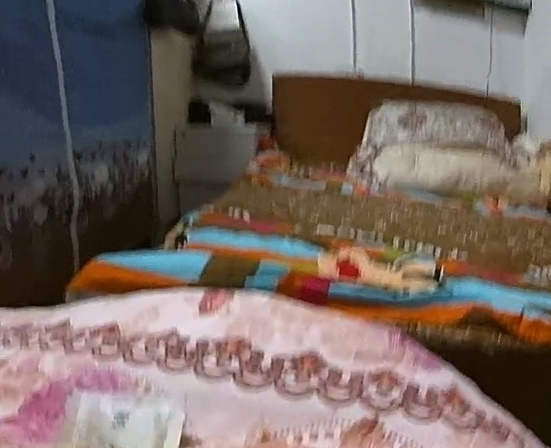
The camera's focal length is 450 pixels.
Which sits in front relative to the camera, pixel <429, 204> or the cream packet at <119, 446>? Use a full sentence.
Of the two, pixel <429, 204> and the cream packet at <119, 446>, the one nearest the camera is the cream packet at <119, 446>.
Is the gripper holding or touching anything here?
No gripper is visible, so nothing is seen being held.
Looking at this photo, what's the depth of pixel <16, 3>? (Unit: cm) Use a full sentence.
The z-distance from the camera to pixel <16, 3> is 97 centimeters.
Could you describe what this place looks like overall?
This is a slightly blurry view of a bedroom, with a bed that has a brown headboard, pillows and a colourful patterned cover. In front is a surface covered in pink floral fabric with a small pale packet on it. A blue patterned curtain or panel stands on the left, and a dark bag hangs near the pale wall.
